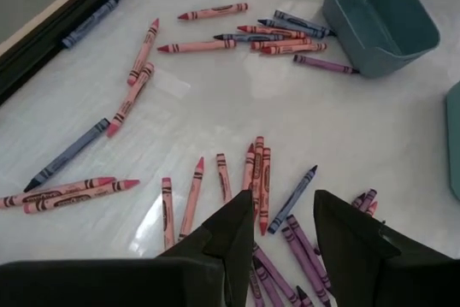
Question: If you read the image row by row starting at the top edge, which of the dark blue-grey wax crayon located at (91,135) or the pink-red crayon located at (47,204) comes up first?
Answer: the dark blue-grey wax crayon

Question: When packing items in order from the camera's right side to its left side, would the gripper be packed after the pink-red crayon located at (47,204)?
Answer: no

Question: If the gripper moved sideways into the dark blue-grey wax crayon located at (91,135), which side of the gripper, left or right, would lead into the contact, as the camera sees it?
Answer: left

Question: Would nudging the camera rightward bring the pink-red crayon located at (47,204) closer to the middle of the view?
Answer: no

Question: To slide the dark blue-grey wax crayon located at (91,135) toward the pink crayon located at (203,13), which way should I push it, left or right, from the camera's view?
Answer: right

